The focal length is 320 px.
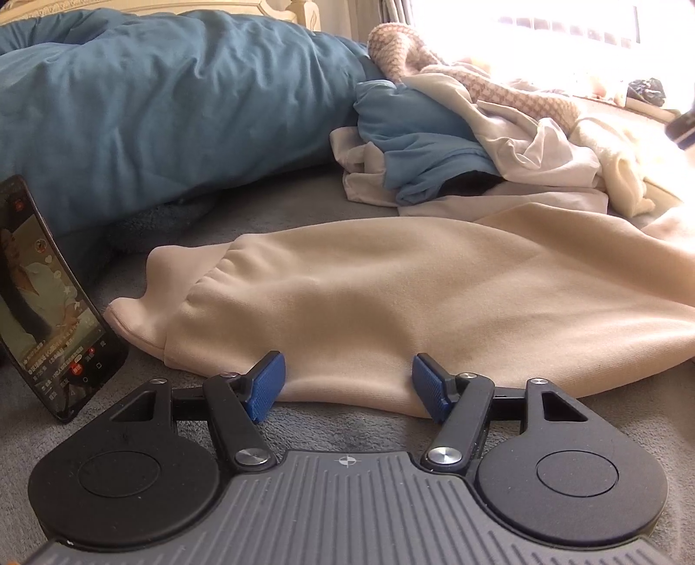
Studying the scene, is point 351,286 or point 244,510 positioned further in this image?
point 351,286

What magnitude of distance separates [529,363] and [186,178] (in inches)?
11.50

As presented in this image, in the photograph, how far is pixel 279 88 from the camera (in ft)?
0.97

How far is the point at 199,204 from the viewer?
306mm

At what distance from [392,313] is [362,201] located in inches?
6.62

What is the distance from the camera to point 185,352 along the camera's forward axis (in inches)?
6.37

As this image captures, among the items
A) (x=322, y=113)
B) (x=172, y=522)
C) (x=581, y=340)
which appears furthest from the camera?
(x=322, y=113)

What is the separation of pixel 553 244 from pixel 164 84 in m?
0.34

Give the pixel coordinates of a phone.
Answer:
(52, 300)

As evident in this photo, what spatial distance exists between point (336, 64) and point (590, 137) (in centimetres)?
33.8

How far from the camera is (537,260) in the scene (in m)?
0.19

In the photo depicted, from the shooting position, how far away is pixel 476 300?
0.17 m

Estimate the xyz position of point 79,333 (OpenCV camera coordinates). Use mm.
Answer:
(-173, 29, 154)

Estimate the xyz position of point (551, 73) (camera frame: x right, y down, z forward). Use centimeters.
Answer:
(122.5, -130.9, 137.8)

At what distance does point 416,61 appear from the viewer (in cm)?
45.2

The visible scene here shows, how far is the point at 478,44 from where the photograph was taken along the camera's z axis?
4.622 ft

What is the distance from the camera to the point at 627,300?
5.78 inches
